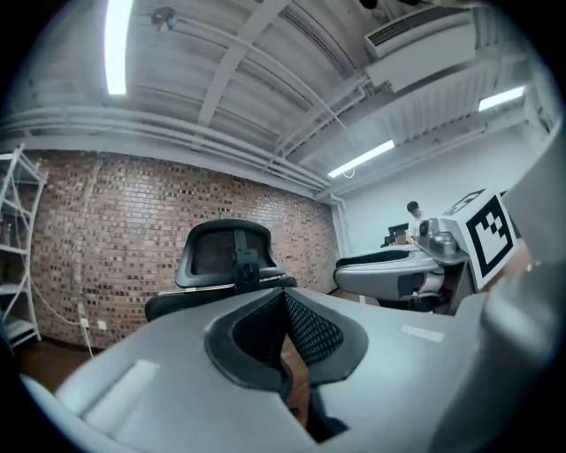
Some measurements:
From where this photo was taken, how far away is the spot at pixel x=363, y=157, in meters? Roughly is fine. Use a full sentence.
In this image, the depth of the spot at pixel x=363, y=157 is roughly 1.81 meters.

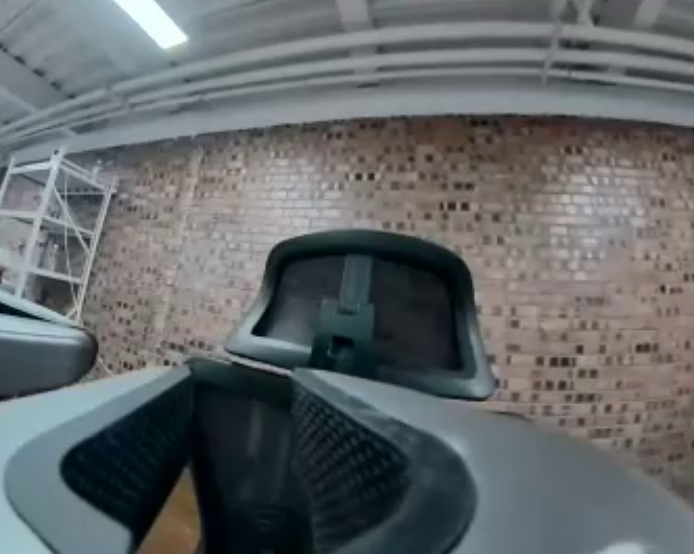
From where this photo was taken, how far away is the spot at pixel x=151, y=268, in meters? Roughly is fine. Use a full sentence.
In this image, the depth of the spot at pixel x=151, y=268 is roughly 1.92 meters.

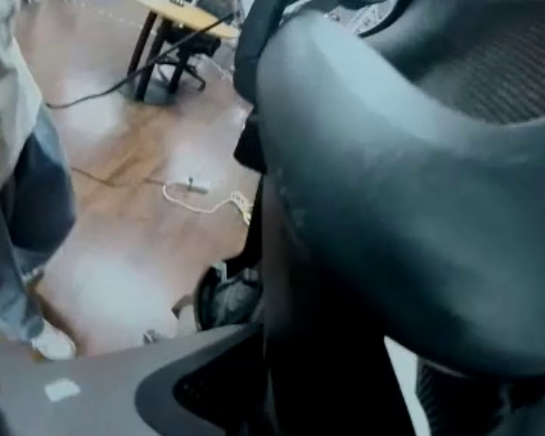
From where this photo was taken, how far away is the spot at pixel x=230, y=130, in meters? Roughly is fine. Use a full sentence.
In this image, the depth of the spot at pixel x=230, y=130 is roughly 2.20 meters.

